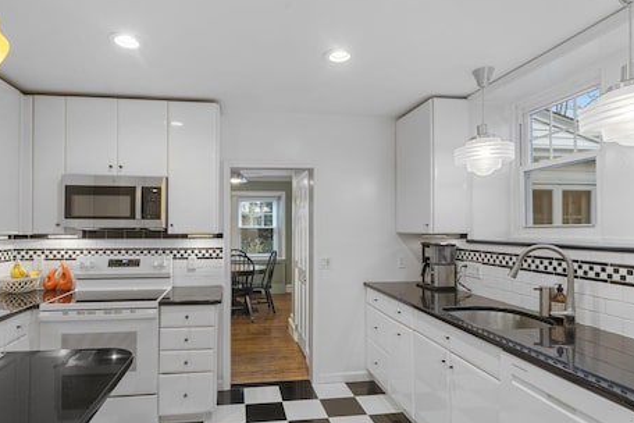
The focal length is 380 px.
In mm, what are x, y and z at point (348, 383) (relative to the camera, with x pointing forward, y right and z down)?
(3298, 265, 1522)

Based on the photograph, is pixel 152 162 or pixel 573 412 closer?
pixel 573 412

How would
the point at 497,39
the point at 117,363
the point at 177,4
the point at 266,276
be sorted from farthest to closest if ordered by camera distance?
the point at 266,276, the point at 497,39, the point at 177,4, the point at 117,363

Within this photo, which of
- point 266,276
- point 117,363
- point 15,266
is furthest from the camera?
point 266,276

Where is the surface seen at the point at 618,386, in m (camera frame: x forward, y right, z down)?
(1.20, 0.90, 0.53)

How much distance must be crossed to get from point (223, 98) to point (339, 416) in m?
2.56

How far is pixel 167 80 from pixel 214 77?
0.33 m

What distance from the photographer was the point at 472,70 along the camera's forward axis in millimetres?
2646

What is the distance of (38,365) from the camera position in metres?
1.10

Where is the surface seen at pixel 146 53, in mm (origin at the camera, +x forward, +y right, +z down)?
(2256, -1011, -920)

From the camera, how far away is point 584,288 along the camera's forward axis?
2097 mm

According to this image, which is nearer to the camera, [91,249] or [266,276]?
[91,249]

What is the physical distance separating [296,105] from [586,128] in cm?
211

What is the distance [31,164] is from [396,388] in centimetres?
314

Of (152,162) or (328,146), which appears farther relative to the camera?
(328,146)

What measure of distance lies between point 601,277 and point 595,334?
32 cm

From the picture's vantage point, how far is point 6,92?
2508 millimetres

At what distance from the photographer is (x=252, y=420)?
2564mm

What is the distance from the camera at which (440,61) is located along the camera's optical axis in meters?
2.53

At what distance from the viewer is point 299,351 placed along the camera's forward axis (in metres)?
4.12

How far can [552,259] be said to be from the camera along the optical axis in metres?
2.33

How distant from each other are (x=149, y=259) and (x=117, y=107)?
120 centimetres

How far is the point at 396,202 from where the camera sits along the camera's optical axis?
3.58m
